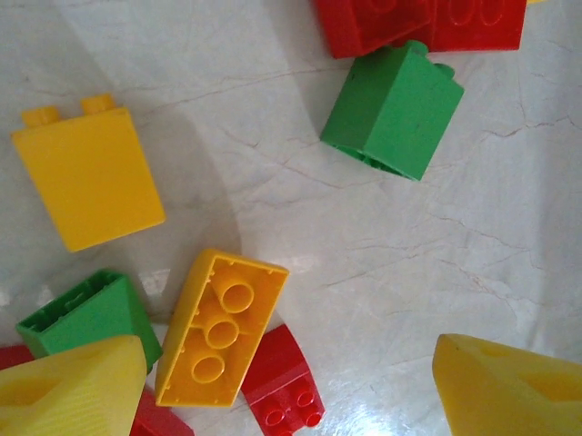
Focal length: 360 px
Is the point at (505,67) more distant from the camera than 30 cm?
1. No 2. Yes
1.
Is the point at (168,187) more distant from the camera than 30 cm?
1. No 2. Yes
1.
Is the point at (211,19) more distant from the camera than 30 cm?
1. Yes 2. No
2.
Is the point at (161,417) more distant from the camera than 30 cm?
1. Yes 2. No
2.
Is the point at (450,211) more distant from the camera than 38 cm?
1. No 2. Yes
1.
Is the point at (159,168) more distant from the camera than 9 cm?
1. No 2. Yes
2.
